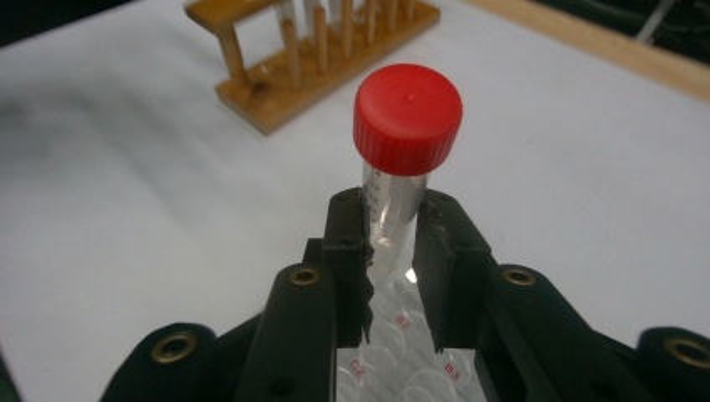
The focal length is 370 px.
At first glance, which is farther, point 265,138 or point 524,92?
point 524,92

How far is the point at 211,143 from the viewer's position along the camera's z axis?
29.1cm

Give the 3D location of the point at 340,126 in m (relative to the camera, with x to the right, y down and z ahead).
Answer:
(-0.011, -0.061, 0.302)

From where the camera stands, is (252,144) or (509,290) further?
(252,144)

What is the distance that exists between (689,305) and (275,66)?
34.2 cm

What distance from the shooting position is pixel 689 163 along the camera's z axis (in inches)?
10.95

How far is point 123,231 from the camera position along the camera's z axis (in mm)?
244

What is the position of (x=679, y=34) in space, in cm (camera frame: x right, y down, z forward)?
(130.3, -66.7, 145.5)

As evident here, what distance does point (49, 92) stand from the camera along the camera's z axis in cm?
32.7

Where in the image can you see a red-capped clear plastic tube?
[401,158]

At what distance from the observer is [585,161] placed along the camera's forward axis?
28.0cm

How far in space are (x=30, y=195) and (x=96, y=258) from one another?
0.086m

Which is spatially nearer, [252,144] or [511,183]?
[511,183]

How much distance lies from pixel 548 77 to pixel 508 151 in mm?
111

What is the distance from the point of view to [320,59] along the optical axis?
301mm

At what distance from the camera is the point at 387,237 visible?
0.095m

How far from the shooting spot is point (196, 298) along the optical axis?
0.218m

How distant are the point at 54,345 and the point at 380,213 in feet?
0.731
